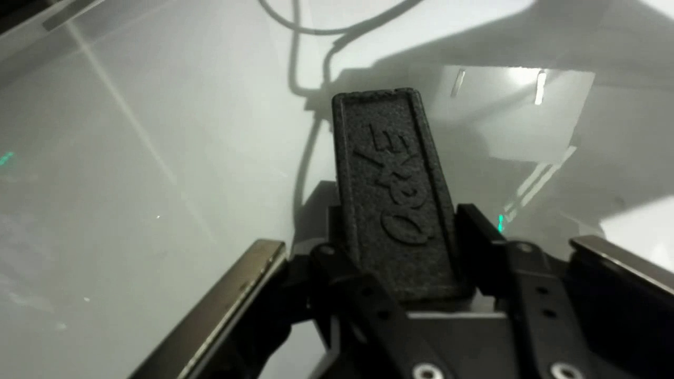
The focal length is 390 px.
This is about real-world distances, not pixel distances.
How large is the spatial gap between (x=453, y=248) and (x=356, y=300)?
7.0 cm

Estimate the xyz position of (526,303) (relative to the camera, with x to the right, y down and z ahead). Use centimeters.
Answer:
(4.5, 2.7, 9.2)

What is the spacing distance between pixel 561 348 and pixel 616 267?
0.052 metres

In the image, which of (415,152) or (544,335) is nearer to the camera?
(544,335)

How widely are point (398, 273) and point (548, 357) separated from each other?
0.238ft

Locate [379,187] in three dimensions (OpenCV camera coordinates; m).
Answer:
(0.018, -0.001, 0.164)

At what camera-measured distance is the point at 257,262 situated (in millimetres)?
112

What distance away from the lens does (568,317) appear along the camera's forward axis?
8.8 centimetres

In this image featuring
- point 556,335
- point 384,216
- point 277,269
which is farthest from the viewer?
point 384,216

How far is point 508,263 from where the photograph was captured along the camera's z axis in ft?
0.386

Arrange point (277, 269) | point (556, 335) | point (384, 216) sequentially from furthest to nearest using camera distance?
1. point (384, 216)
2. point (277, 269)
3. point (556, 335)

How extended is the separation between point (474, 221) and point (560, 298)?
55 millimetres

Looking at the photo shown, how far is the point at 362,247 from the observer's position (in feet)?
0.489

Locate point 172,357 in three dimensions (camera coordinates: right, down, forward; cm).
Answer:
(-3.4, 3.5, 8.0)

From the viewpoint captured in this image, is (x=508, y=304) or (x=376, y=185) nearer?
(x=508, y=304)

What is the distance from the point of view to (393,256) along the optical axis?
0.148m

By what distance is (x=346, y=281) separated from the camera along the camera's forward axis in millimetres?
99

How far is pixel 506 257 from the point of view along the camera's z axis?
12.2 cm

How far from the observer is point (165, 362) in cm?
7.9

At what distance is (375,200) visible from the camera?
16.0 centimetres

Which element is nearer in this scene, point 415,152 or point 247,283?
point 247,283

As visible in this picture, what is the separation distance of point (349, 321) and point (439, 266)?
66 mm

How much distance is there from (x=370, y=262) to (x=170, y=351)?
81 mm
